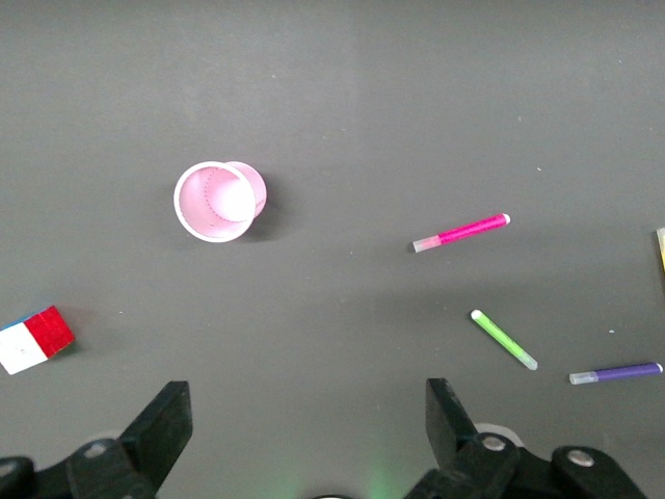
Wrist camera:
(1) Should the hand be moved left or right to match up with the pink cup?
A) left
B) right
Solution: A) left
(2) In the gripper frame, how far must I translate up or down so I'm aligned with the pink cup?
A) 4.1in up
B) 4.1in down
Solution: A) 4.1in up
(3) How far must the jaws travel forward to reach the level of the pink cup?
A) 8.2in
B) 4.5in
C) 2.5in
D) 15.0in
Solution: D) 15.0in
